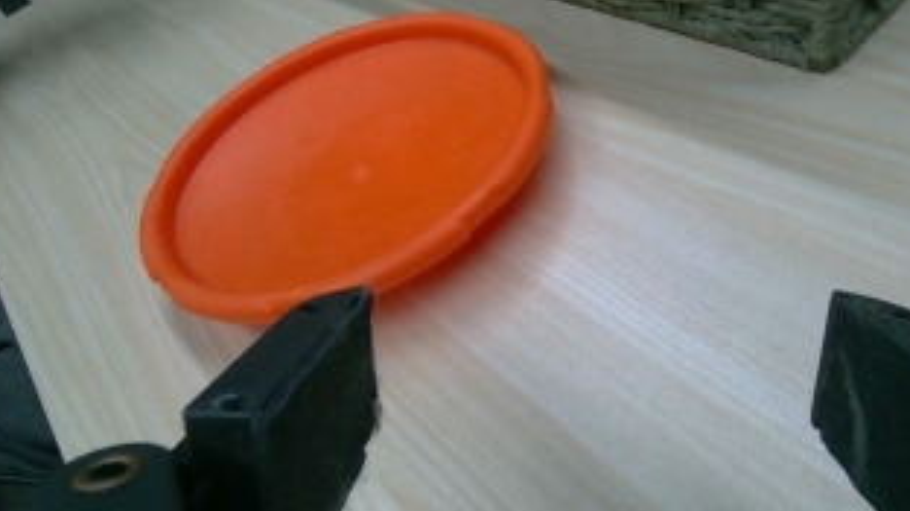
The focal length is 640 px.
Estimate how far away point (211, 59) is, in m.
0.35
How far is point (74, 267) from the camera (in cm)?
26.5
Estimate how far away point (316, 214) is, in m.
0.22
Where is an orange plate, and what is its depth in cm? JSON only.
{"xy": [351, 162], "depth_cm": 23.6}
